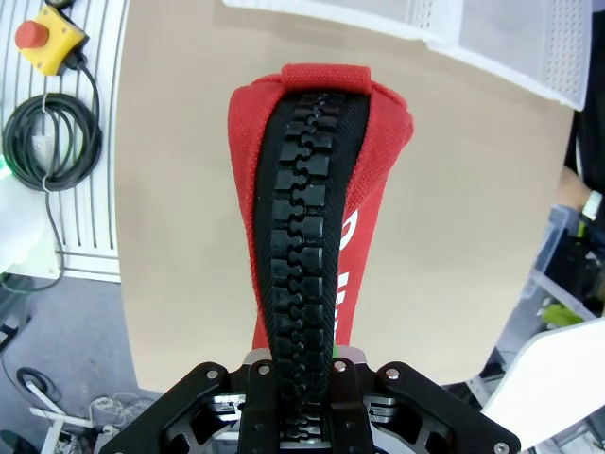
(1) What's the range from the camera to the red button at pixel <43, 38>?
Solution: 29 cm
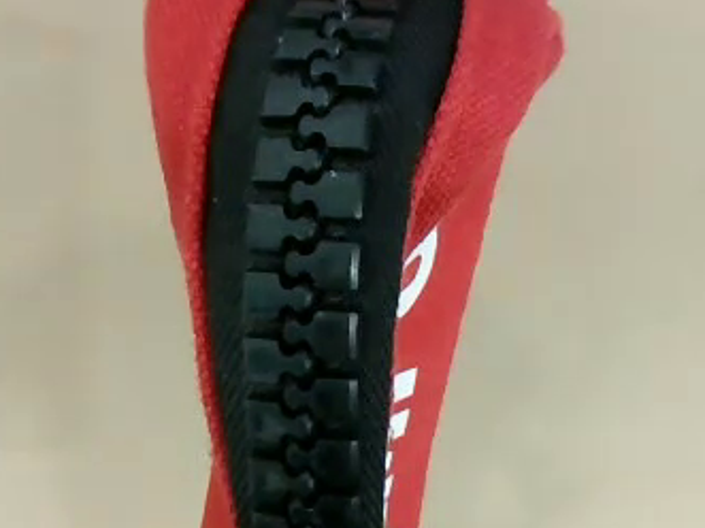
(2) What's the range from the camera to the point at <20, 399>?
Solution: 37 cm
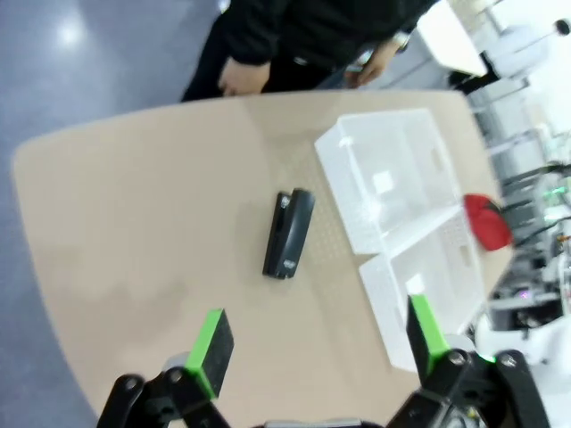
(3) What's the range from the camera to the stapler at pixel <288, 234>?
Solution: 40 cm
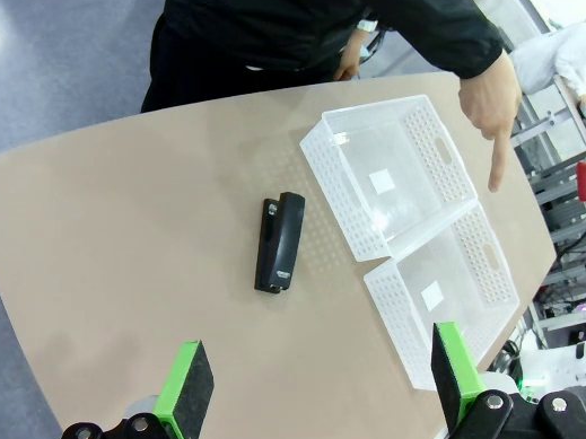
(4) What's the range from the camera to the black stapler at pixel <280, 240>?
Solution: 46 cm
